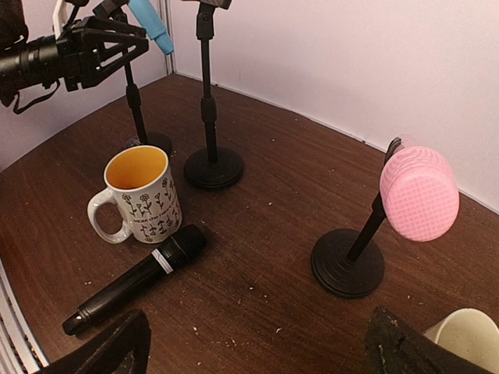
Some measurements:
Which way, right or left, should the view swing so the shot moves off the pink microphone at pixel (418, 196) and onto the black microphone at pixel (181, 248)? left
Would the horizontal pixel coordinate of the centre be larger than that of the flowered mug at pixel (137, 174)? yes
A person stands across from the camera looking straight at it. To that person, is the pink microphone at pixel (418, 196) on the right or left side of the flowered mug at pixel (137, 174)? left
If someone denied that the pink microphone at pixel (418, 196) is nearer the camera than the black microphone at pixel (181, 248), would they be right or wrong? wrong
